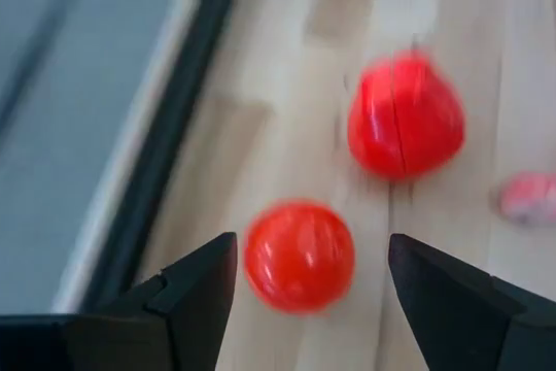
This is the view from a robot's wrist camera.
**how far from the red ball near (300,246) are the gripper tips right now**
38 mm

